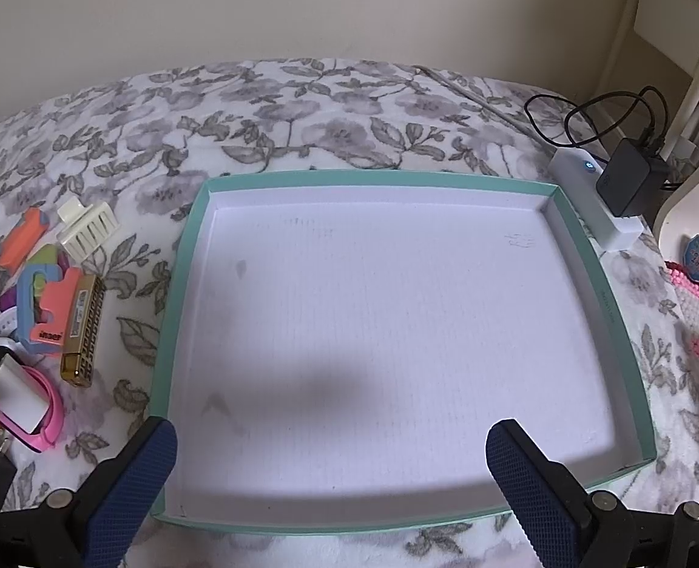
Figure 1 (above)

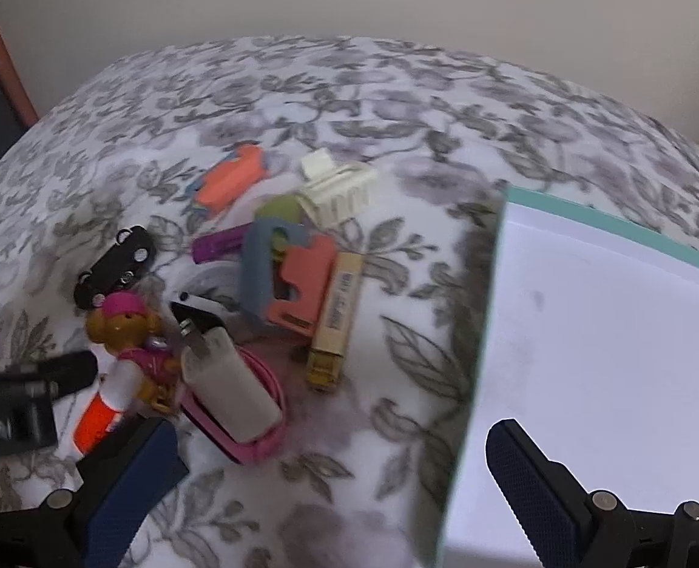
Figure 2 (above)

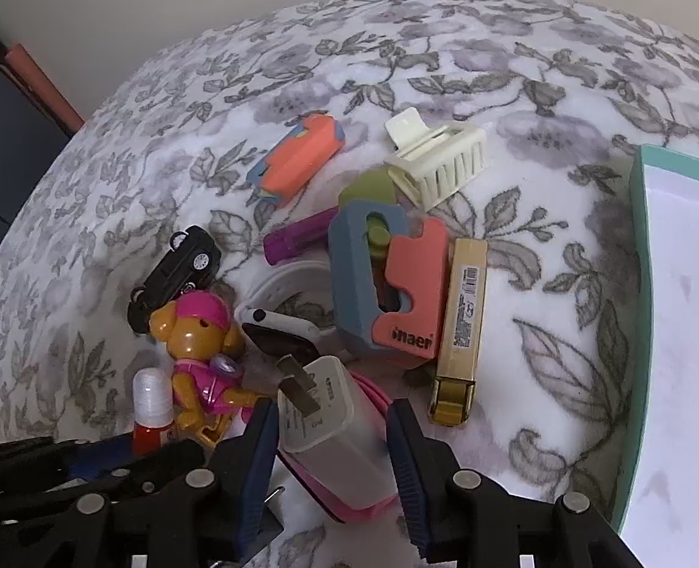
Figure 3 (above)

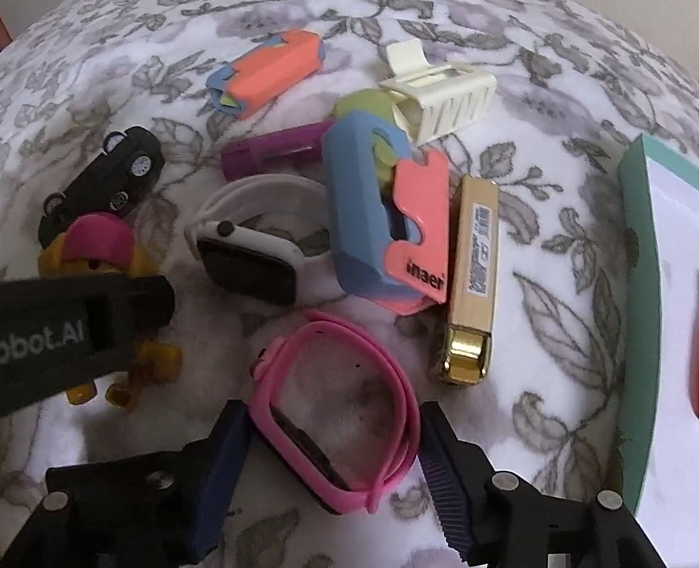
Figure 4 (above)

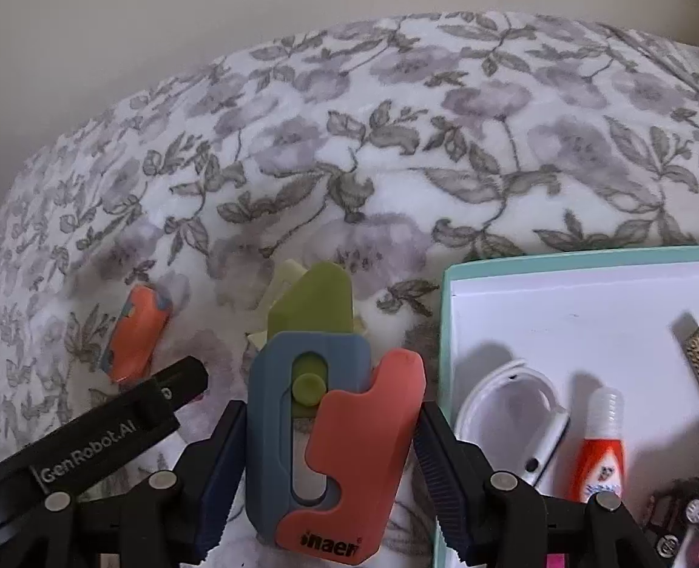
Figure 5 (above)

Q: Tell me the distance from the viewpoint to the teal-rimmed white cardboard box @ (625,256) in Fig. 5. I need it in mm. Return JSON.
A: {"answer_mm": 150}
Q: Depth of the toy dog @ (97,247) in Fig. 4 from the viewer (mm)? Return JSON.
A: {"answer_mm": 111}
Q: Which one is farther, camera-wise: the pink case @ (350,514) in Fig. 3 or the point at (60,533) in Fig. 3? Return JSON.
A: {"answer": "pink case @ (350,514) in Fig. 3"}
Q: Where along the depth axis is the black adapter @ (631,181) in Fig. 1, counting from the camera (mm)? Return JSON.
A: {"answer_mm": 242}
